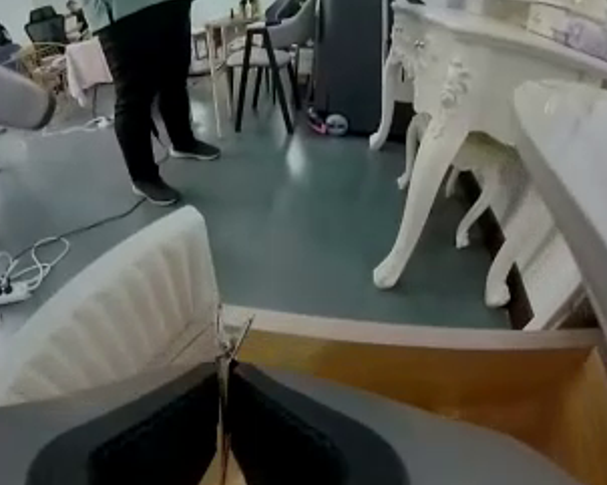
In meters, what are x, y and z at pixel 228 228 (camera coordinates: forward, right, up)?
(1.183, -0.299, 0.056)

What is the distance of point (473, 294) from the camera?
102.4cm

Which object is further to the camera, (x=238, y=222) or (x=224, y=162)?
(x=224, y=162)

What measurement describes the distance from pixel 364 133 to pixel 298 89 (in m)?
0.78

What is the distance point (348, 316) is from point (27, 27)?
15.100 ft

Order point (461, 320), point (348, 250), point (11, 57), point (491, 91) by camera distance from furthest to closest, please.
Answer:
point (11, 57) > point (348, 250) > point (461, 320) > point (491, 91)

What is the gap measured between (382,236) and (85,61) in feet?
7.62

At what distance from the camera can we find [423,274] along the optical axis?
1081 millimetres

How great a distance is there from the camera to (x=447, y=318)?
0.95 meters

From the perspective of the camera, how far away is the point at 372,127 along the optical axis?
174.5cm

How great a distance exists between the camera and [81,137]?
5.748 ft

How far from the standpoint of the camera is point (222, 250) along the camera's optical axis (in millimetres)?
1097

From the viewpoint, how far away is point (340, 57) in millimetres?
1531

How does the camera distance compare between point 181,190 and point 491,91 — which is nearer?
point 491,91

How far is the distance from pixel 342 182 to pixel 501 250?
76.0cm

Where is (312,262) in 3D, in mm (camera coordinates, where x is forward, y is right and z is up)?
(1089, 33, -71)

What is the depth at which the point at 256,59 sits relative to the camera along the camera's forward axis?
60.53 inches

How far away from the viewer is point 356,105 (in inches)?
66.32

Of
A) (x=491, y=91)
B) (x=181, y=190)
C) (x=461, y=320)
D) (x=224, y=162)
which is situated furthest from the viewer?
(x=224, y=162)

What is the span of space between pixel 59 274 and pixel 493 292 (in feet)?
5.06

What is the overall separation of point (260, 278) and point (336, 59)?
1.29 meters

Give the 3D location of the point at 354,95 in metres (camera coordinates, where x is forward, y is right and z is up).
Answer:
(1.653, 0.317, 0.827)

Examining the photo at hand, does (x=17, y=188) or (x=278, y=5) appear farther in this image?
(x=278, y=5)
